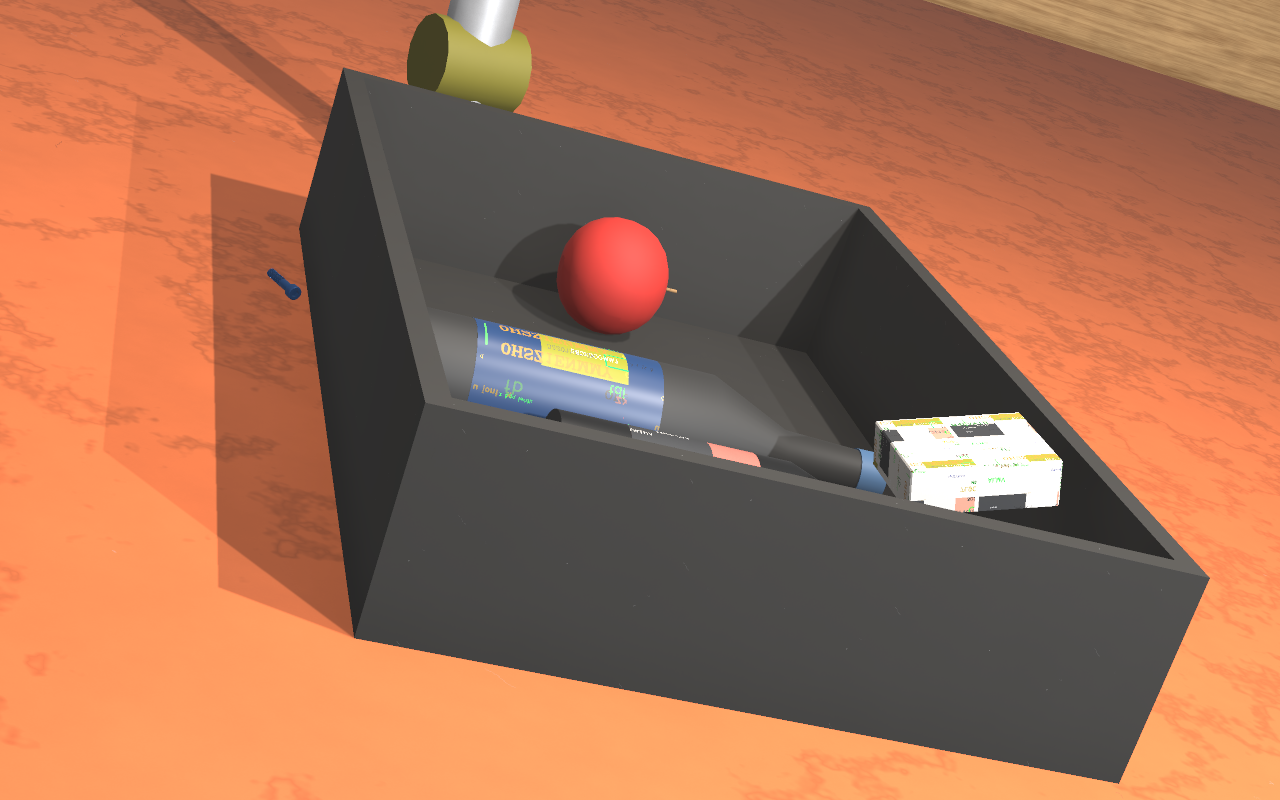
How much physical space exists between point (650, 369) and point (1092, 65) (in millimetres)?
2767

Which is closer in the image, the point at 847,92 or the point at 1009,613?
the point at 1009,613

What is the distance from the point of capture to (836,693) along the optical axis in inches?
41.71

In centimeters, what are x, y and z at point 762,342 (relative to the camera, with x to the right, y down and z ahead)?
(9.1, -4.3, 162.8)

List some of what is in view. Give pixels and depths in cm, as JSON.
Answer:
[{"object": "box", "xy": [968, 462], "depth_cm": 115.3}]

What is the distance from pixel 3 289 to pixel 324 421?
207 mm

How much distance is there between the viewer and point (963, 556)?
1043 mm

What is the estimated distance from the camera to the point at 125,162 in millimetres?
1559

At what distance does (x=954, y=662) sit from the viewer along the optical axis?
1065mm

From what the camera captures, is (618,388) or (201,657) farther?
(618,388)

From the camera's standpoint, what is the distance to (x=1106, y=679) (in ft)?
3.562

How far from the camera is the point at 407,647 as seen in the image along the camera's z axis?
100.7 centimetres

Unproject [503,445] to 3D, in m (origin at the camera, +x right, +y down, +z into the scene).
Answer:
(-0.061, 0.020, 0.976)

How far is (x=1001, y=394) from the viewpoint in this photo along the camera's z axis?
1308 mm

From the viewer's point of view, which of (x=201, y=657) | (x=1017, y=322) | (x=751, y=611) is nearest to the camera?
(x=201, y=657)

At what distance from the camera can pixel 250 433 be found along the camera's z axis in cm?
118.0

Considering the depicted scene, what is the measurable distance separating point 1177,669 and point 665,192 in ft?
1.684

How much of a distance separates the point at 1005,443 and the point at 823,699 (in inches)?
7.90
